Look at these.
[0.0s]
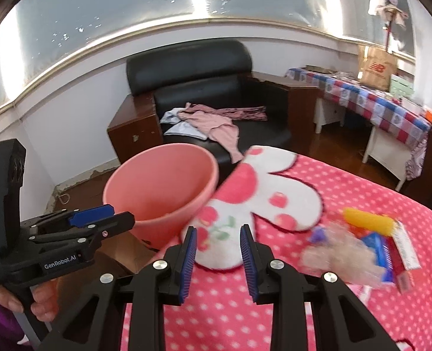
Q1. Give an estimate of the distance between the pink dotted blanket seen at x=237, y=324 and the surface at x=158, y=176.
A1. roughly 14.5 inches

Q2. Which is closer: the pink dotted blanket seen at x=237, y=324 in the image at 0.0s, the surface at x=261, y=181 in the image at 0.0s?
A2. the pink dotted blanket seen at x=237, y=324 in the image at 0.0s

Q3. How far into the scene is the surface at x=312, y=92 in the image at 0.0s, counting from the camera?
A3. roughly 27.4 inches

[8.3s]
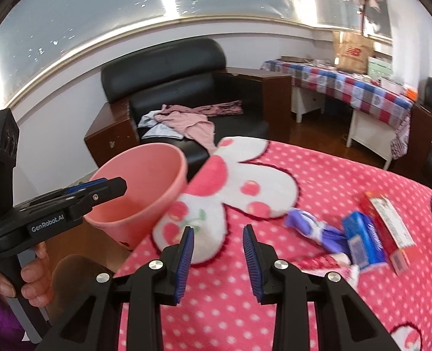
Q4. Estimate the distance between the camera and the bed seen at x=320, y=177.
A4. roughly 10.7 inches

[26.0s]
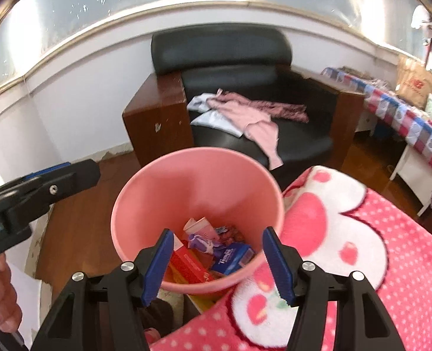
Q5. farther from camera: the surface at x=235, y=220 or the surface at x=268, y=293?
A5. the surface at x=235, y=220

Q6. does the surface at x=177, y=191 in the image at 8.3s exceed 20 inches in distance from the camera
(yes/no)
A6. no

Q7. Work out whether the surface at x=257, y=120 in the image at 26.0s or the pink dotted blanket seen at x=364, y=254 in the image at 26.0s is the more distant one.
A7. the surface at x=257, y=120 in the image at 26.0s

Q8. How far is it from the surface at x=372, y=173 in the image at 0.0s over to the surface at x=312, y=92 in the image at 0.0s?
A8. roughly 32.5 inches

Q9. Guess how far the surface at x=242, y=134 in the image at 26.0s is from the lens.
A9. roughly 24.6 inches

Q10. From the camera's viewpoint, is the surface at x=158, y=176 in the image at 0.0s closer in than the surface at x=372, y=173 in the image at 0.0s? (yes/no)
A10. yes

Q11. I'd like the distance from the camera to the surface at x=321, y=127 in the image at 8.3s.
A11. roughly 54.8 inches

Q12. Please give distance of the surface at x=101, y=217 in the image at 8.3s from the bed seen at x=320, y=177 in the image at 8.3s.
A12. roughly 16.8 inches

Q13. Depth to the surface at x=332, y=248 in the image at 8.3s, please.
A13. roughly 6.7 inches

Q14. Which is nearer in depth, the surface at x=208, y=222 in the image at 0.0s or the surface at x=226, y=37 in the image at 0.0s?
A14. the surface at x=208, y=222 in the image at 0.0s

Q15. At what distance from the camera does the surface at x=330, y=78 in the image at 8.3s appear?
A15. roughly 37.6 inches

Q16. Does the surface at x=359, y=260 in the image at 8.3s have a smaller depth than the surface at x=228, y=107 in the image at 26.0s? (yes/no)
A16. yes

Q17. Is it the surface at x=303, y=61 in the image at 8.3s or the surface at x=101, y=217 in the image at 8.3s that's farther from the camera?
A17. the surface at x=303, y=61 in the image at 8.3s

